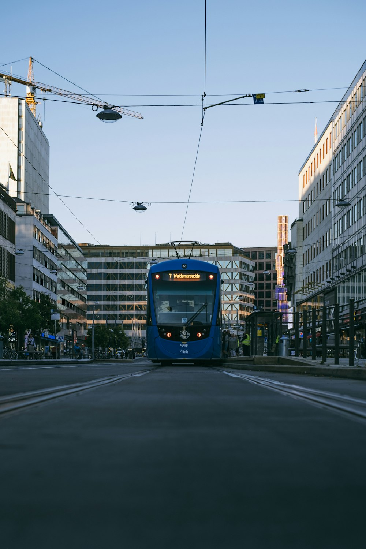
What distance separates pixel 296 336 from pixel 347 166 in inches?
1826

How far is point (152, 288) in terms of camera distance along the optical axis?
2545 cm

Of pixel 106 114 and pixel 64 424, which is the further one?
pixel 106 114

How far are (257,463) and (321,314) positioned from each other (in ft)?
48.7

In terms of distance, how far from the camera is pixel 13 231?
74.1 m

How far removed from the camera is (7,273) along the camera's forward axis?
235 feet

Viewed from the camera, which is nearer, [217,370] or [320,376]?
[320,376]

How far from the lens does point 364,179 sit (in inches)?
2229

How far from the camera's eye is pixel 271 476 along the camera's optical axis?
2.26 metres

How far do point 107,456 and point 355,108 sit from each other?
61.2 meters

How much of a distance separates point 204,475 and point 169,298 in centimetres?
2297

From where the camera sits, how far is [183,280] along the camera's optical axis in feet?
83.5

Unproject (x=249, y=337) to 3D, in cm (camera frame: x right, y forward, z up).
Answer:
(281, 3028, -265)

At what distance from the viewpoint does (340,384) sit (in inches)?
367

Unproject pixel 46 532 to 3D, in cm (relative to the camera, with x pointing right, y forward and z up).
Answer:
(-31, 162, -58)

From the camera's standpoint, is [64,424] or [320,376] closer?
[64,424]

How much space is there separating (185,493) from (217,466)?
462 mm

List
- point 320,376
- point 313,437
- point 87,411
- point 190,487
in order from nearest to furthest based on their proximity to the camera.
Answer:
point 190,487
point 313,437
point 87,411
point 320,376

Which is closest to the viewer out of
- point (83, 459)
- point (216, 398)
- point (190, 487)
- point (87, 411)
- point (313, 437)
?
point (190, 487)

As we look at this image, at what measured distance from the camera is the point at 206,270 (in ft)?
84.3

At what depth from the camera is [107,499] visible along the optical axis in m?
1.91

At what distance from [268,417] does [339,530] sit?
248 centimetres

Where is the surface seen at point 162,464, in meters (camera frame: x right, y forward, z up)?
(-0.07, 2.48, -0.66)
